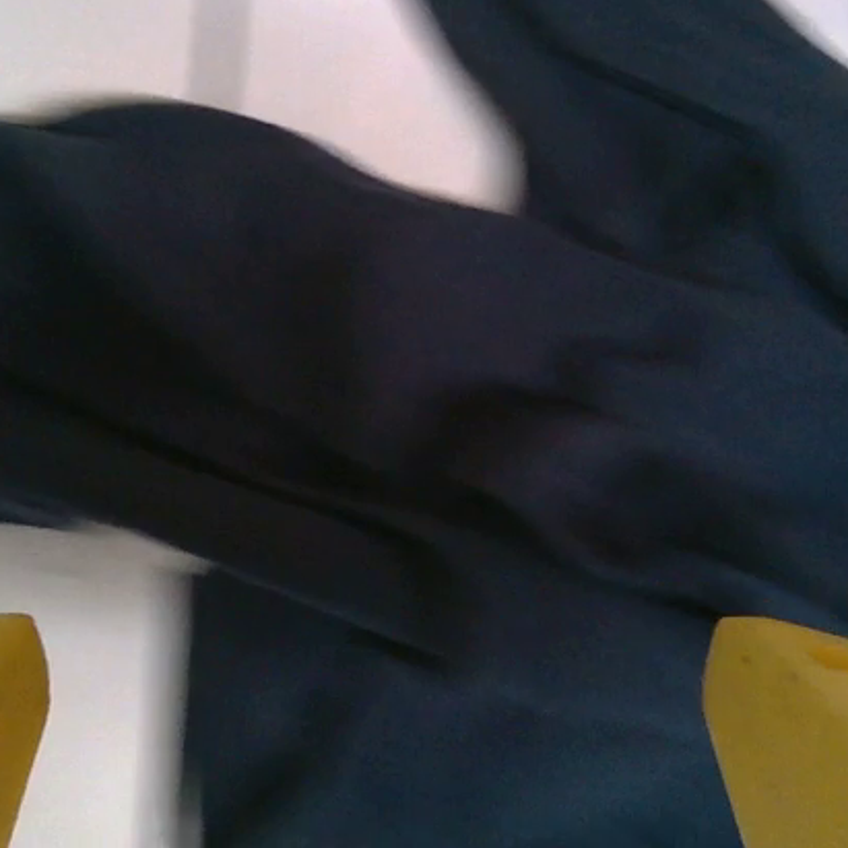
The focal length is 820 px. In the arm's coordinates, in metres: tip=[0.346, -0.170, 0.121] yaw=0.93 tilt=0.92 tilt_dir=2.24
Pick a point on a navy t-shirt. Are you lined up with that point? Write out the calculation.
Navy t-shirt: at (533, 417)
Going straight down, the gripper lands at: (220, 685)
Error right in the image: about 0.083 m
Error up in the image: about 0.072 m
Image right, in the arm's axes = (cos(yaw), sin(yaw)) = (cos(0.93), sin(0.93)) = (0.598, 0.802)
Image up, in the arm's axes = (-sin(yaw), cos(yaw)) = (-0.802, 0.598)
Move = error right * image right + error up * image up = 0.083 * (0.598, 0.802) + 0.072 * (-0.802, 0.598) = (-0.008, 0.110) m
Goal = tip + move = (0.346, -0.170) + (-0.008, 0.110) = (0.338, -0.060) m
Length of the move = sqrt((-0.008)^2 + 0.110^2) = 0.110 m
Lined up (within 0.02 m)? 0.110 >= 0.02, so no
